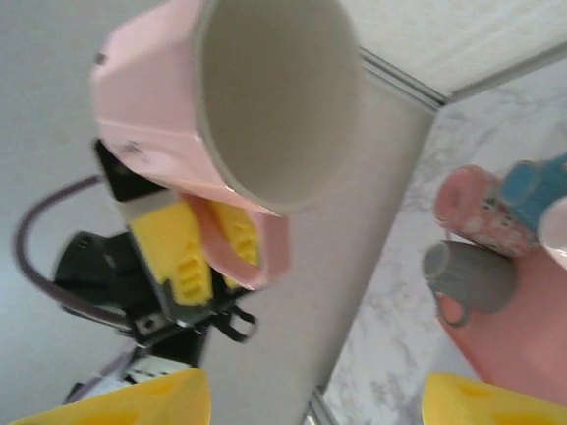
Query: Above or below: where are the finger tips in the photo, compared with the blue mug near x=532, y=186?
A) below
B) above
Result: A
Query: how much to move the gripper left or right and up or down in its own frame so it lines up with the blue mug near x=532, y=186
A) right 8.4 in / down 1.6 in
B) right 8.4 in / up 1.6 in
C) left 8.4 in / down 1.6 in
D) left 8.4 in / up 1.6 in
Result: A
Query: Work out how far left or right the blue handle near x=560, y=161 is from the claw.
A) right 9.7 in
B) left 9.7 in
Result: A
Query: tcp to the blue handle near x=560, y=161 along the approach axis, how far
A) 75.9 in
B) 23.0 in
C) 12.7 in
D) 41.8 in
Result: C
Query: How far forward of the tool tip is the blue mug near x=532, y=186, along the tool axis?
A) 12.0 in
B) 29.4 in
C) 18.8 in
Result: A
